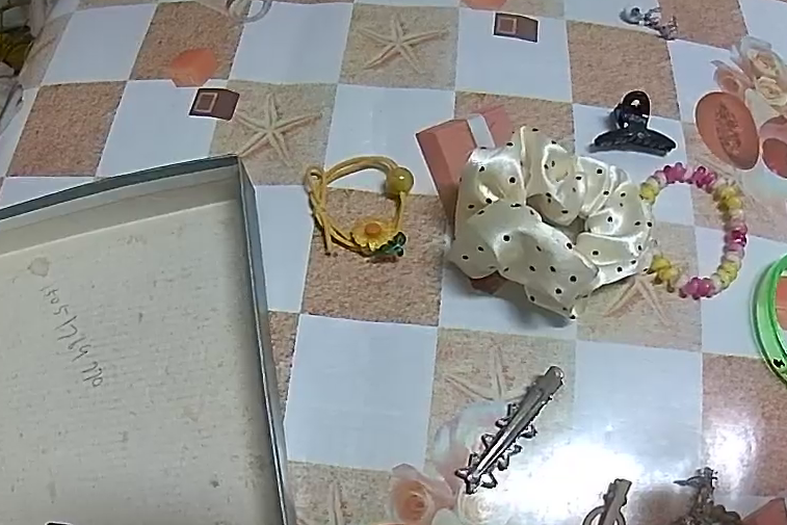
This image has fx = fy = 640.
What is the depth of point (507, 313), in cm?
28.8
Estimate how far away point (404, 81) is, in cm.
32.7
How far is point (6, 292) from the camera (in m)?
0.30
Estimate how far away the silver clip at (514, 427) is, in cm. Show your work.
Physical span: about 7.0 cm
Endpoints: (463, 492), (561, 369)
Span in the image = sqrt((561 - 463)^2 + (492 - 369)^2) = 157 px
Distance = focal length * physical span / span in the image = 640 * 7.0 / 157 = 28.5 cm
